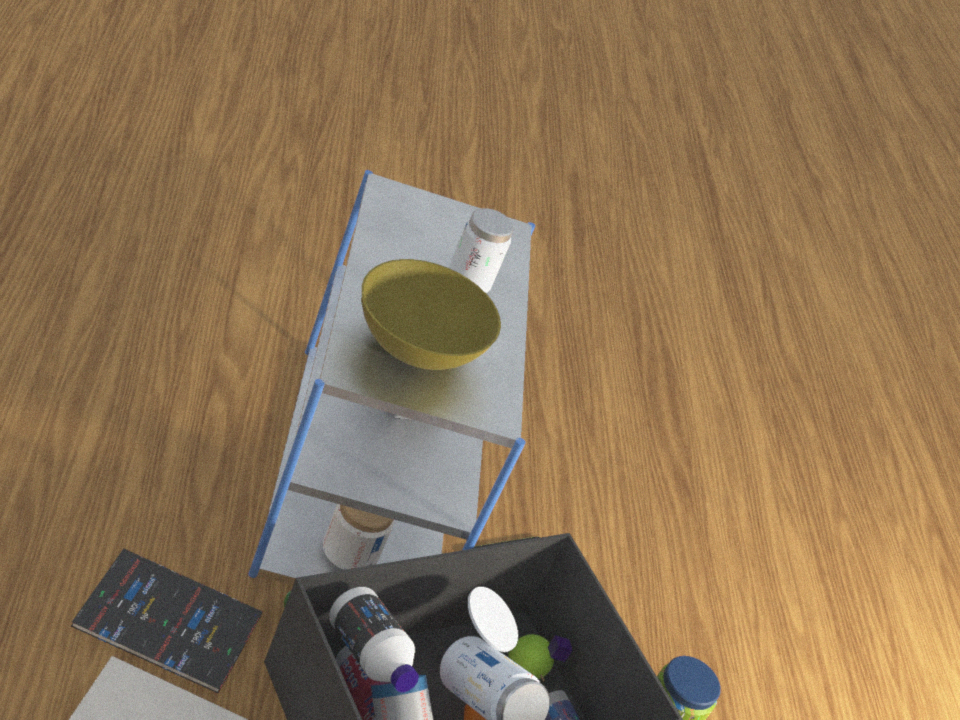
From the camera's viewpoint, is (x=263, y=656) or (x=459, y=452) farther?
(x=459, y=452)

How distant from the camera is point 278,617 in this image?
5.755 feet

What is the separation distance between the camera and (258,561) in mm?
1767

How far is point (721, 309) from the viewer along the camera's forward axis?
2671mm

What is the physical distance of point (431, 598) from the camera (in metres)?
1.757

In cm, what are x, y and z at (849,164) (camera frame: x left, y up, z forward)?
(-93.1, 49.2, 337.8)

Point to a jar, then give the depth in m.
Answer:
(690, 687), 1.762 m

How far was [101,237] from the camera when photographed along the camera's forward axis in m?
2.207

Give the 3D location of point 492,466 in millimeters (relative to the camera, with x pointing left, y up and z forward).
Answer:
(-20, -167, 2107)

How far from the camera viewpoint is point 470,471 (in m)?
1.803

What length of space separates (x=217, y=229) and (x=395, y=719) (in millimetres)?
1071

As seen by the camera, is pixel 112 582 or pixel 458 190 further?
pixel 458 190

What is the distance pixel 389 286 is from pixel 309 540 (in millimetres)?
392

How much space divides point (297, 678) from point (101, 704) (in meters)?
0.227

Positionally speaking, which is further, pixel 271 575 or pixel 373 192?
pixel 373 192

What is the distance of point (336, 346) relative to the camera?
163.3cm

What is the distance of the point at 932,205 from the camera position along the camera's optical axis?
3.360m

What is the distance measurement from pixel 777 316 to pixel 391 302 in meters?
1.245
